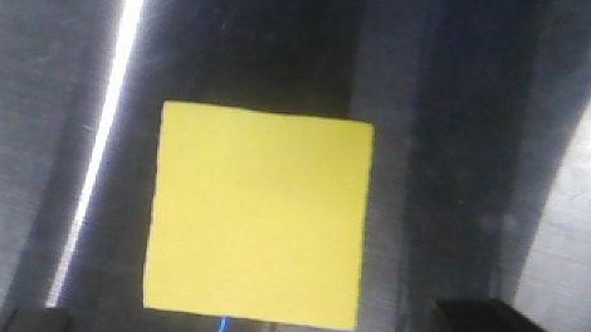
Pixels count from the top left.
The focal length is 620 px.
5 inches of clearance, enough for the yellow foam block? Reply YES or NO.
YES
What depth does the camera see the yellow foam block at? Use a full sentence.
The distance from the camera to the yellow foam block comes out to 7.0 inches.
